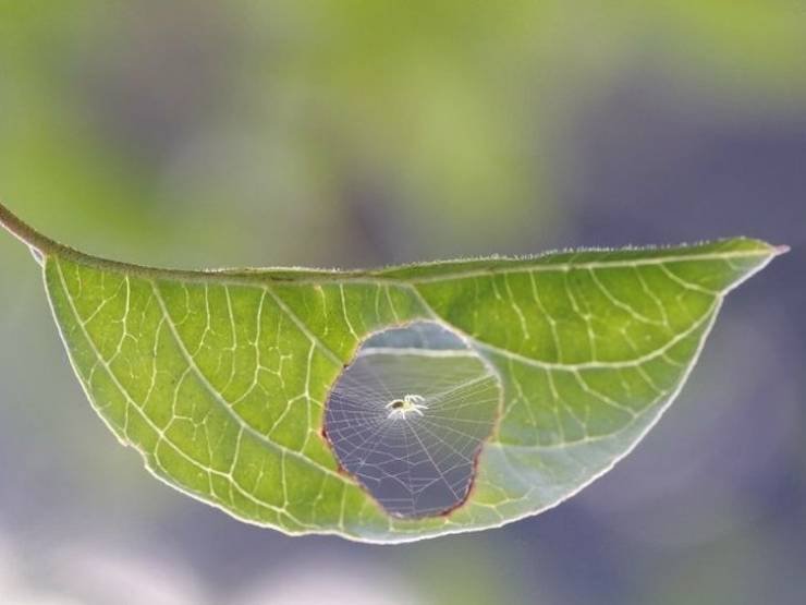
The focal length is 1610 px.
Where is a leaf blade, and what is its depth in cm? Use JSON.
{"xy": [305, 326], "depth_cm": 15.9}
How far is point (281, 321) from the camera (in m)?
0.160
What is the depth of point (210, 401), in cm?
16.1
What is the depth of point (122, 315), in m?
0.164
